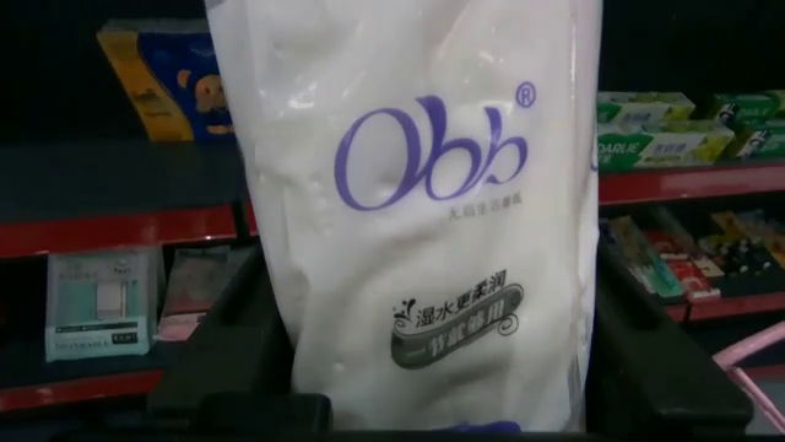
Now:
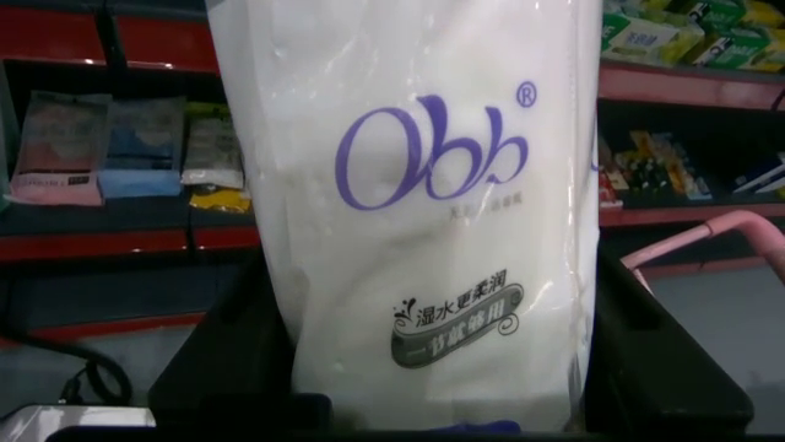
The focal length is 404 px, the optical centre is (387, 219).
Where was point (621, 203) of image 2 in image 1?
[718, 291]
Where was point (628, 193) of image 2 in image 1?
[724, 280]
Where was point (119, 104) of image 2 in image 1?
[234, 252]
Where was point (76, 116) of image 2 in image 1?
[205, 265]
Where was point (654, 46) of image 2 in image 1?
[685, 151]
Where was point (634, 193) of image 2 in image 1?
[732, 279]
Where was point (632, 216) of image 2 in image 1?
[735, 305]
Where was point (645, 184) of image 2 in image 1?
[744, 268]
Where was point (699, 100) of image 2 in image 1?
[758, 186]
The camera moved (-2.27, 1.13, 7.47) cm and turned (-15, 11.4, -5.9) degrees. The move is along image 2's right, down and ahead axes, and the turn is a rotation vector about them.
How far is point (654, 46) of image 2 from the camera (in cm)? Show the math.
In image 1: (685, 151)
Lens distortion: small
Without the rotation = (685, 151) rotated by (15, -11.4, 5.9) degrees = (600, 77)
Disparity in x = 600 − 654 = -54 px
Pixels from centre = 600 − 387 = 213 px
Depth = (focal length × move right − pixels from centre × move ahead) / disparity = (404 × (-2.27) − 213 × 7.47) / (-54) = (-917.08 − 1591.11) / (-54) = -2508.19 / (-54) = 46.4 cm
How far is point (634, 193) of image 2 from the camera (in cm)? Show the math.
In image 1: (732, 279)
Lens distortion: small
Without the rotation = (732, 279) rotated by (15, -11.4, 5.9) degrees = (607, 198)
Disparity in x = 607 − 634 = -27 px
Pixels from centre = 607 − 387 = 220 px
Depth = (focal length × move right − pixels from centre × move ahead) / disparity = (404 × (-2.27) − 220 × 7.47) / (-27) = (-917.08 − 1643.4) / (-27) = -2560.48 / (-27) = 94.8 cm
